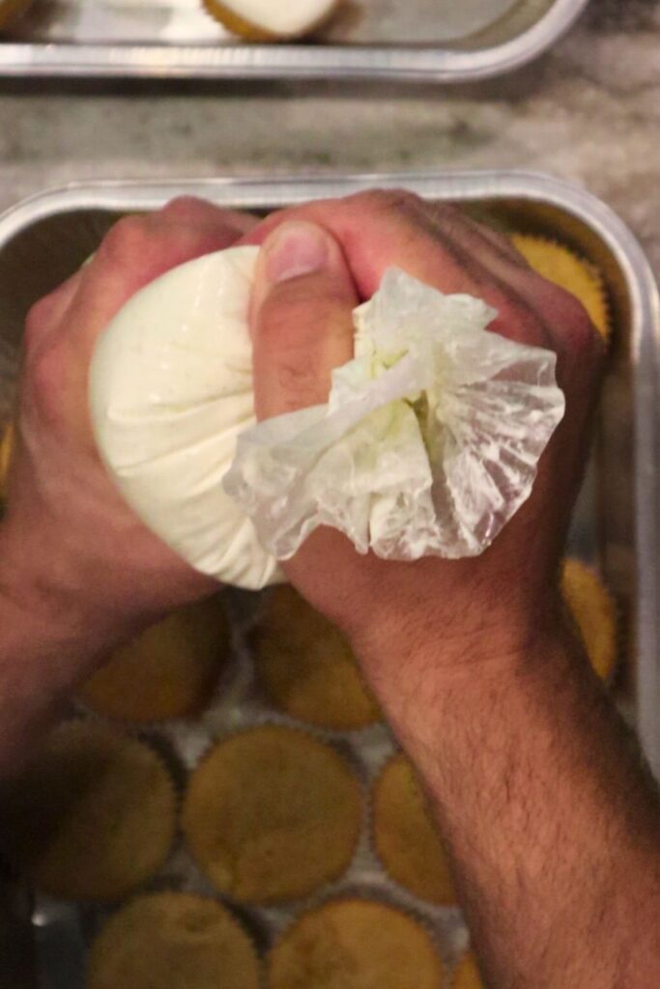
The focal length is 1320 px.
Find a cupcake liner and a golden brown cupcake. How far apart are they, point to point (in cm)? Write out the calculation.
Cupcake liner: at (307, 735), depth ≈ 47.7 cm
Golden brown cupcake: at (272, 815), depth ≈ 47.1 cm
Offset in the image plane ≈ 3.1 cm
Depth offset = 47.7 - 47.1 = 0.6 cm
Distance = √(offset in the image plane² + depth offset²) = √(3.1² + 0.6²) = 3.2 cm
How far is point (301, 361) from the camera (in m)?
0.277
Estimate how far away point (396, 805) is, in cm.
47.2
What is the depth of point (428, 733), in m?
0.309
